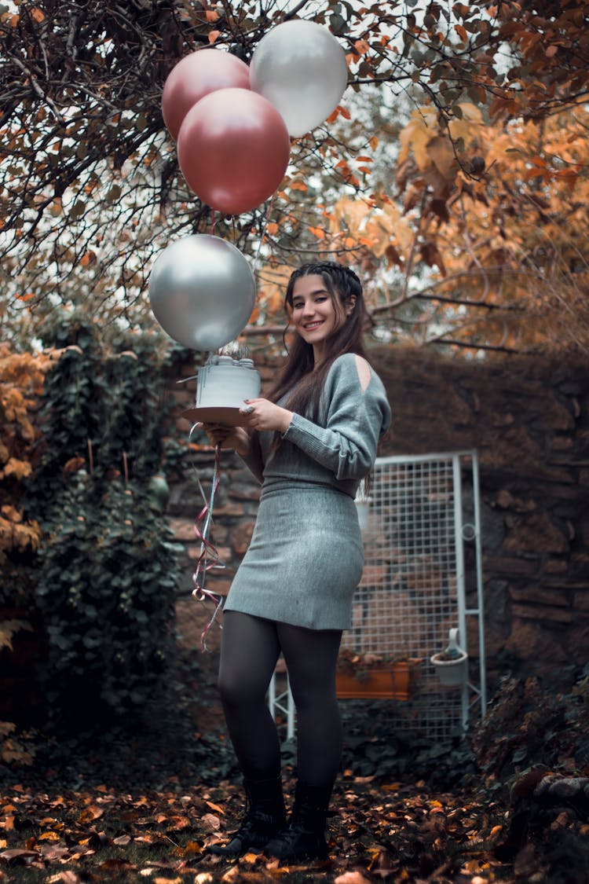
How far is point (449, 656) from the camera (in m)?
3.992
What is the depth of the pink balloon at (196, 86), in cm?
222.1
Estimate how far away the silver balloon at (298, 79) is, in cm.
223.2
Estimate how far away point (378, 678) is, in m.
4.152
